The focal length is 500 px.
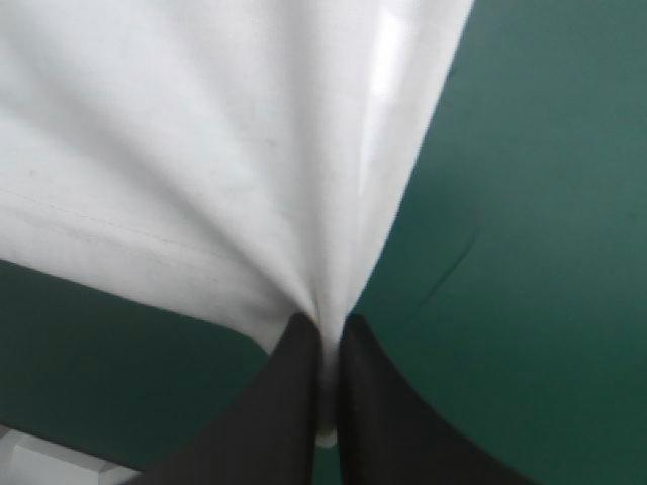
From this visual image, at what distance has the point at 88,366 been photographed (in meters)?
0.217

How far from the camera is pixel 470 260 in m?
0.194

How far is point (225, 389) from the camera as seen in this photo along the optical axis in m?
0.215

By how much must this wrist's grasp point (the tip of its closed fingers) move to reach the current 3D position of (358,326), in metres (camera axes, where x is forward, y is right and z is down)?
(-0.013, 0.007, -0.008)

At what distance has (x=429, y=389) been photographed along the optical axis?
0.209m

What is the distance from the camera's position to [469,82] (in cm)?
17.9

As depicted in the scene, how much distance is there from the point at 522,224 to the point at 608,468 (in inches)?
4.47

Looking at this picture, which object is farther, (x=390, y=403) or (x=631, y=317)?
(x=631, y=317)

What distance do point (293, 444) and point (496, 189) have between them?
0.469 feet

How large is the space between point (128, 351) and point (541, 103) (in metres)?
0.190

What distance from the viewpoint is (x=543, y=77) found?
17.7cm

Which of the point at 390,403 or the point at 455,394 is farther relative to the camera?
the point at 455,394

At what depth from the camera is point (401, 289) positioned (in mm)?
199

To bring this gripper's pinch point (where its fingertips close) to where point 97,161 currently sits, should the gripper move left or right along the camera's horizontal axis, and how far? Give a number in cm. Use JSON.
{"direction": "left", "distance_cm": 8.1}

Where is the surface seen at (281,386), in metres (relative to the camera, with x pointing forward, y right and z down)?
(0.085, -0.007, 0.029)

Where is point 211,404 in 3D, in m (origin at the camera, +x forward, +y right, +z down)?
(0.217, -0.048, 0.080)

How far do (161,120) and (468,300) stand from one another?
0.133m

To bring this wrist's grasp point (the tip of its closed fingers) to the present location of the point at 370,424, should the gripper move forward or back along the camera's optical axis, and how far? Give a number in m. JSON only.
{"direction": "back", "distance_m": 0.048}

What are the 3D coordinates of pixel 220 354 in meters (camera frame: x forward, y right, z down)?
(0.211, -0.043, 0.057)

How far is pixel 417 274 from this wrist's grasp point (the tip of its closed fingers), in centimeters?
8.4

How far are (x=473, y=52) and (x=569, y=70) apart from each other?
3.4cm

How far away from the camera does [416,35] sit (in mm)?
166

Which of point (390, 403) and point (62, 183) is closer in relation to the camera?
point (390, 403)

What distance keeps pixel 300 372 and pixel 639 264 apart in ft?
0.519

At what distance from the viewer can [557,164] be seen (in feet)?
0.602
